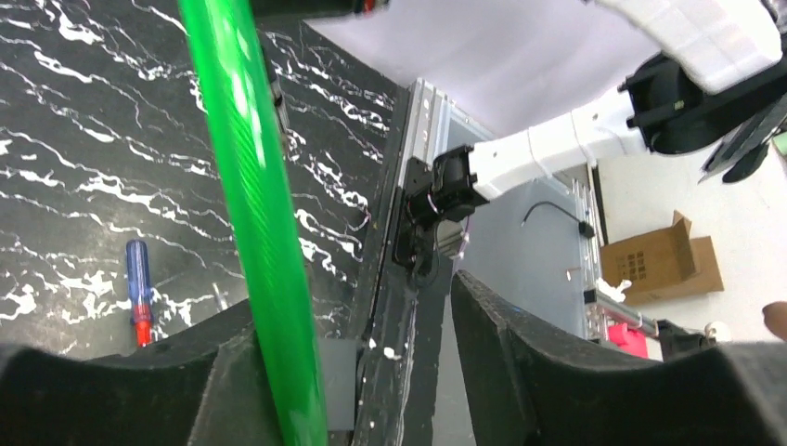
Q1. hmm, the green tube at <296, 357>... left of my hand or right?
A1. left

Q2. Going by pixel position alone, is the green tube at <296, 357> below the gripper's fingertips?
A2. yes

